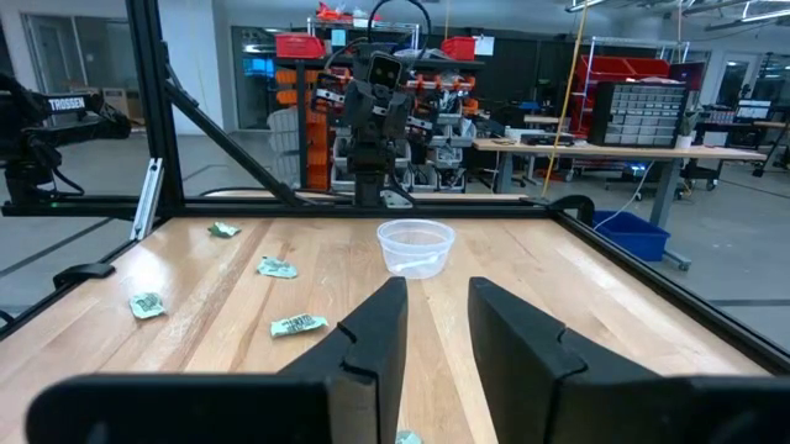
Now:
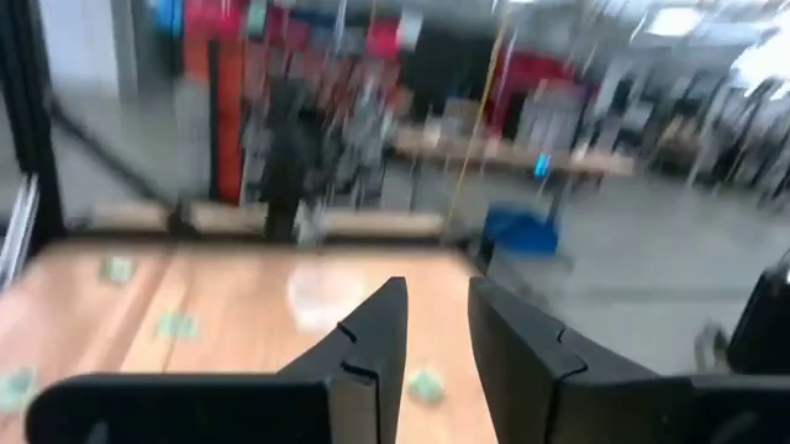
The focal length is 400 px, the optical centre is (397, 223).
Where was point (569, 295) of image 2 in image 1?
hidden
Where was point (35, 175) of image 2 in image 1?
[161, 152]
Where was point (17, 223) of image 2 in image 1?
[146, 195]
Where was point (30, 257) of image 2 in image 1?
[155, 224]
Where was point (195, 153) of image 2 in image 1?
[288, 174]
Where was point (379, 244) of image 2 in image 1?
[468, 213]
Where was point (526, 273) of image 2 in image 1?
hidden
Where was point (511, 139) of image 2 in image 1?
[601, 137]
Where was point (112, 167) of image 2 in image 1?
[221, 141]
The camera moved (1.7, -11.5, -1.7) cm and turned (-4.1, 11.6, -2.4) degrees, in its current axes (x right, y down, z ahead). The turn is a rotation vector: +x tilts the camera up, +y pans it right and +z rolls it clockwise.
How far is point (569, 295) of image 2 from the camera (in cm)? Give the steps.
In image 1: hidden, so can't triangulate
Depth by eye: about 244.5 cm
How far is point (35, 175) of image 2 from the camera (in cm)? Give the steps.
In image 1: (161, 152)
Lens distortion: small
Without the rotation = (161, 152) rotated by (4.1, -11.6, 2.4) degrees = (34, 94)
Disparity in y = 94 - 175 = -81 px
Pixels from centre = 94 - 223 = -129 px
Depth = (focal length * move down - pixels from centre * move ahead) / disparity = (400 * (-11.5) - (-129) * (-1.7)) / (-81) = (-4600 - 219.3) / (-81) = -4819.3 / (-81) = 59.5 cm
